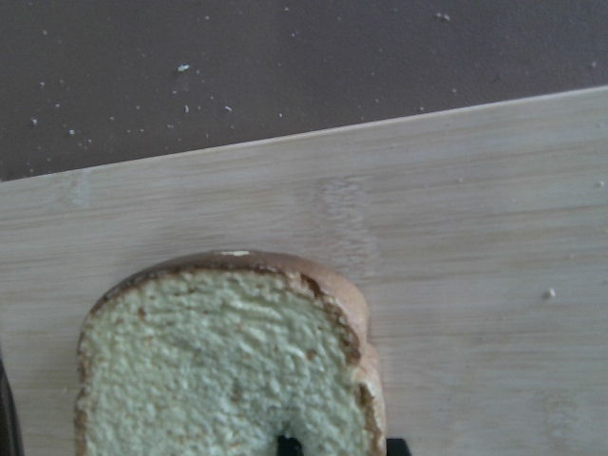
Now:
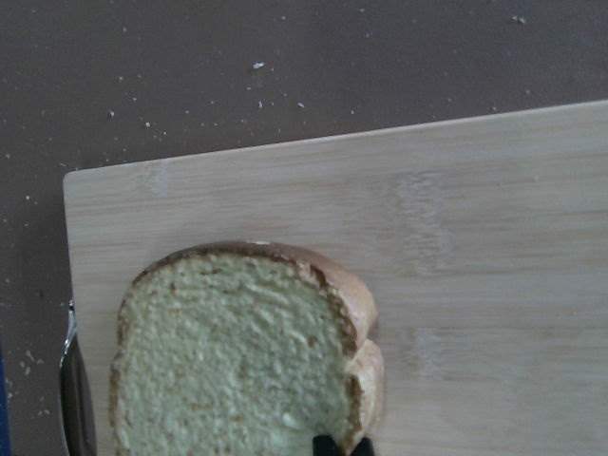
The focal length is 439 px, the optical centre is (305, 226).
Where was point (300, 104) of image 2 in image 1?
[228, 108]
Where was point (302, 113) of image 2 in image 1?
[230, 117]
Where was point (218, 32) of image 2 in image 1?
[140, 34]
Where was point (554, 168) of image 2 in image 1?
[478, 169]
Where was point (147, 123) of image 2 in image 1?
[71, 131]
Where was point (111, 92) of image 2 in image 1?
[33, 99]
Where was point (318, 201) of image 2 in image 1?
[244, 209]
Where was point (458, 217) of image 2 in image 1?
[385, 221]
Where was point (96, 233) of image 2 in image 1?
[18, 248]
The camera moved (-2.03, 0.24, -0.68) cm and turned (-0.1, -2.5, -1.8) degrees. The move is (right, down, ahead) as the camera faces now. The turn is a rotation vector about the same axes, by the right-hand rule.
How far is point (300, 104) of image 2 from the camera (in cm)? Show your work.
Same point in image 1: (228, 108)
Lens distortion: small
With the camera's turn undone = (228, 108) rotated by (0.1, 2.5, 1.8) degrees = (251, 106)
Disparity in x = 251 - 300 = -49 px
Pixels from centre = 251 - 305 = -54 px
Depth = (focal length * move right - pixels from centre * move ahead) / disparity = (439 * (-2.03) - (-54) * (-0.68)) / (-49) = (-891.17 - 36.72) / (-49) = -927.89 / (-49) = 18.9 cm
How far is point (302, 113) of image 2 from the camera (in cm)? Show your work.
Same point in image 1: (230, 117)
Lens distortion: small
With the camera's turn undone = (230, 117) rotated by (0.1, 2.5, 1.8) degrees = (253, 115)
Disparity in x = 253 - 302 = -49 px
Pixels from centre = 253 - 305 = -52 px
Depth = (focal length * move right - pixels from centre * move ahead) / disparity = (439 * (-2.03) - (-52) * (-0.68)) / (-49) = (-891.17 - 35.36) / (-49) = -926.53 / (-49) = 18.9 cm
